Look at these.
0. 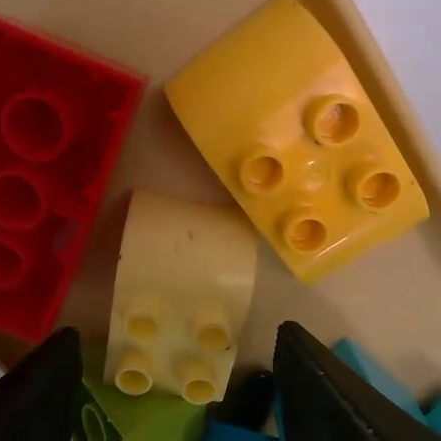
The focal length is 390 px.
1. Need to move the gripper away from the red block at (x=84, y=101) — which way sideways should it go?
right
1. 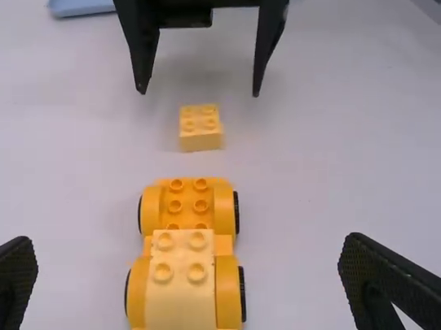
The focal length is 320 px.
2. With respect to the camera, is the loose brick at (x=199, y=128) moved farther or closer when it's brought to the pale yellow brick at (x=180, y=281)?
closer
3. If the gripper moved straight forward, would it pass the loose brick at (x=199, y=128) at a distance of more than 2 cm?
Yes
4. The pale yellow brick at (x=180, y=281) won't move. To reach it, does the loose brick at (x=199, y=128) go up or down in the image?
down
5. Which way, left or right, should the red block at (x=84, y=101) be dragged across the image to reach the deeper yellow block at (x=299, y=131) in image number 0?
right
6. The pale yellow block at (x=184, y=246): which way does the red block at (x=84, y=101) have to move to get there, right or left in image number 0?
right
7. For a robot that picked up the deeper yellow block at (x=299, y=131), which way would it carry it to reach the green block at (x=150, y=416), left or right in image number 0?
left
